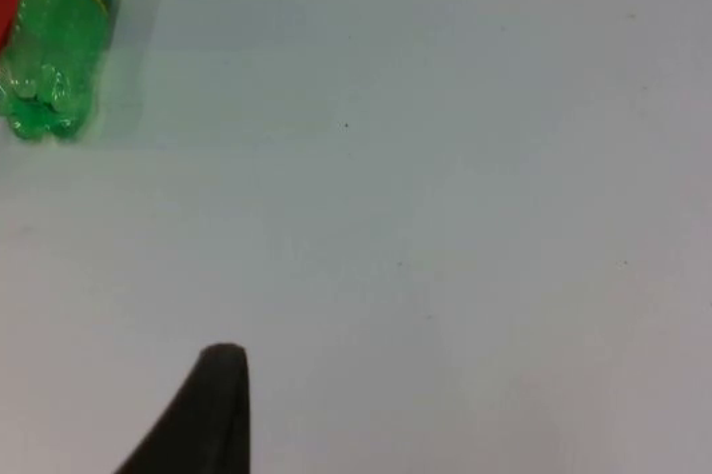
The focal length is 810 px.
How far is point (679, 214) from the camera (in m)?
0.480
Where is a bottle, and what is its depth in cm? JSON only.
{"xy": [46, 70], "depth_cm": 50.9}
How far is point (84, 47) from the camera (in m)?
0.542
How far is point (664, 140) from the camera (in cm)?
51.8
